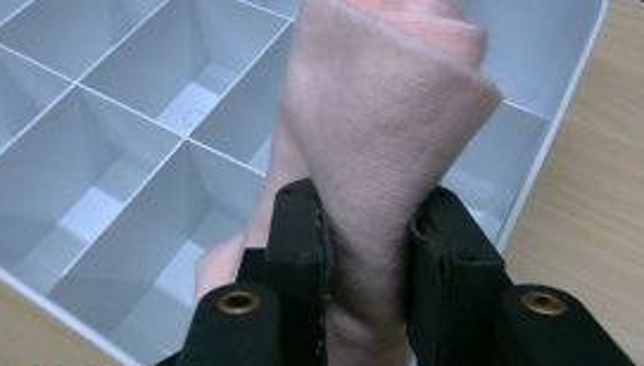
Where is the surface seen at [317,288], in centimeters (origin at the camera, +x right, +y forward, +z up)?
(-0.1, 7.4, -1.5)

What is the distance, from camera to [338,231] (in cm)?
9.2

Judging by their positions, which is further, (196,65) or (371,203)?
(196,65)

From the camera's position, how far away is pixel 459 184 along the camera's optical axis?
0.25 m

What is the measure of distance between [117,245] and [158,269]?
3.6 centimetres

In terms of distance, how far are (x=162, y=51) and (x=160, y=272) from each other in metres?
0.11

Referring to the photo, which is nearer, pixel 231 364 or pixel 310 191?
pixel 231 364

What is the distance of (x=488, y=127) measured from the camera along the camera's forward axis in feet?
0.72

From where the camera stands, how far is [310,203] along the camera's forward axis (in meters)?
0.09

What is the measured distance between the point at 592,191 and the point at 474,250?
0.700ft

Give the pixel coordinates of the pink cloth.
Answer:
(374, 129)

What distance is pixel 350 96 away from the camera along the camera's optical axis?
3.33 inches

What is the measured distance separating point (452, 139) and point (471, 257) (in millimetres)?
19

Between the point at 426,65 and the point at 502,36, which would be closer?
the point at 426,65

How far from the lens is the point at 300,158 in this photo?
10.5 cm

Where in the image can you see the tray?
[550, 108]

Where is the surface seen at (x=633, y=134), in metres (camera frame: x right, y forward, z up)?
(0.166, 0.276, 0.026)

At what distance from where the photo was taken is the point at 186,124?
0.28 metres

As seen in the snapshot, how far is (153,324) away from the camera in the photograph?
221 millimetres
